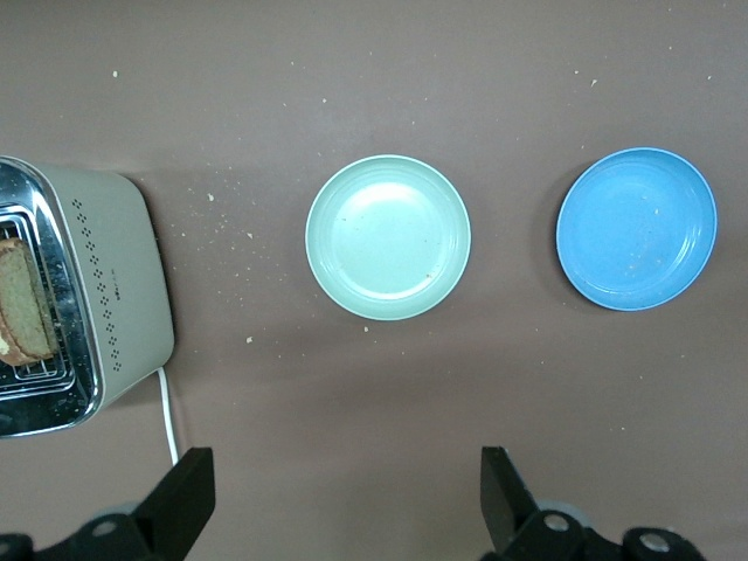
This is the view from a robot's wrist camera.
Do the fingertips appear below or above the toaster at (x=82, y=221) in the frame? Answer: below
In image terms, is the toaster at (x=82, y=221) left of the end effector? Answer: yes
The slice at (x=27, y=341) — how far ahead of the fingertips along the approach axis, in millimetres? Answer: 208 mm
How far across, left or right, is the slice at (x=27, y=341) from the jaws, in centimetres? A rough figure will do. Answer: 28 cm to the left
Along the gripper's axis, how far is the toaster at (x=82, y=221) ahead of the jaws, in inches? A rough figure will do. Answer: 10 in
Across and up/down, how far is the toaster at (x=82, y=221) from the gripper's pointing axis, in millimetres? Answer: 260 mm to the left / 99 mm up
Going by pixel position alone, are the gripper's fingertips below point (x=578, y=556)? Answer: no
